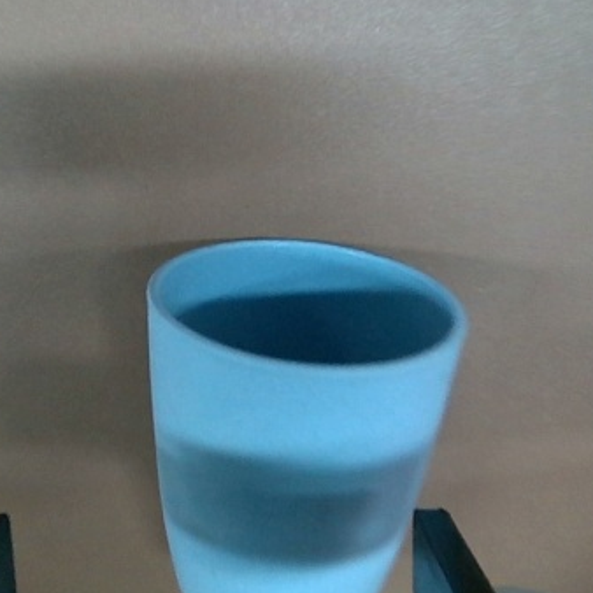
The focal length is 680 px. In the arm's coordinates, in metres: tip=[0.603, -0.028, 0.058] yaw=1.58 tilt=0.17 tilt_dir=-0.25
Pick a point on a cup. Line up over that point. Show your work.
Cup: at (292, 502)
Spot straight below the gripper: (213, 523)
Offset right in the image ≈ 0.019 m
Offset up in the image ≈ 0.010 m
Image right, in the arm's axes = (cos(yaw), sin(yaw)) = (cos(1.58), sin(1.58)) = (-0.009, 1.000)
Image up, in the arm's axes = (-sin(yaw), cos(yaw)) = (-1.000, -0.009)
Move = offset right × image right + offset up × image up = 0.019 × (-0.009, 1.000) + 0.010 × (-1.000, -0.009) = (-0.010, 0.019) m
New position = tip + move = (0.603, -0.028) + (-0.010, 0.019) = (0.593, -0.009) m
Distance to move = √((-0.010)² + 0.019²) = 0.021 m
Lined up before moving (within 0.02 m)? 0.021 ≥ 0.02, so no
